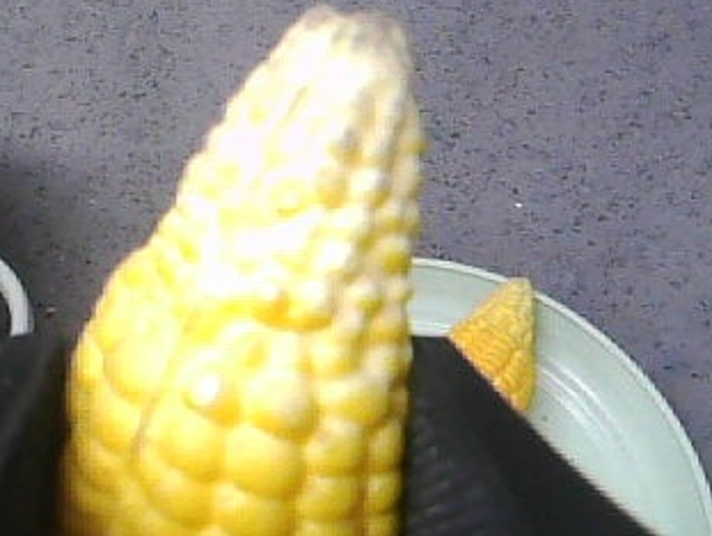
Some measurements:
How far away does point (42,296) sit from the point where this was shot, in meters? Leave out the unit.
0.478
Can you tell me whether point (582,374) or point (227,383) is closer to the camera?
point (227,383)
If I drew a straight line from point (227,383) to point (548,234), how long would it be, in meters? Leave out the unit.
0.420
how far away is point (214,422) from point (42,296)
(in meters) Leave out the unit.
0.396
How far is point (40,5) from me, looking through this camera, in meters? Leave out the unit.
0.573
